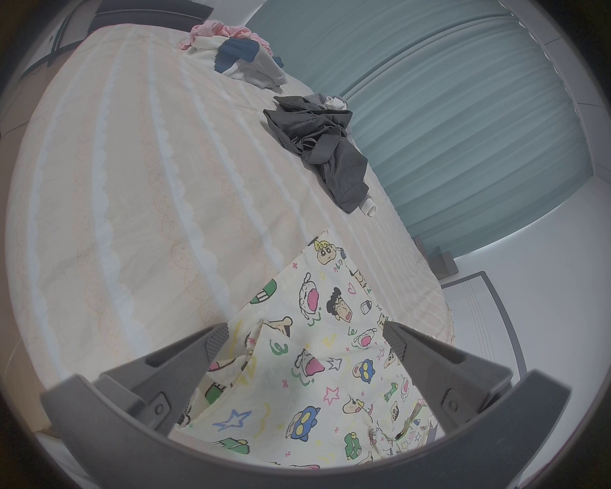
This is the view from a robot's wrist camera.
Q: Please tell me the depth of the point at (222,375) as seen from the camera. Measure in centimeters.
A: 9.4 centimeters
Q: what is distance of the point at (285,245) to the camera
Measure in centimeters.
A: 21.4 centimeters
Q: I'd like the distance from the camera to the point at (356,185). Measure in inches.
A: 14.9 inches
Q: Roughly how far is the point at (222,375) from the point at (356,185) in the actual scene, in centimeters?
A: 41.5 centimeters
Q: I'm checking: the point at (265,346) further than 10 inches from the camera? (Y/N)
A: N
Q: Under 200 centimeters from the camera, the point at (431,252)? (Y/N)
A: Y
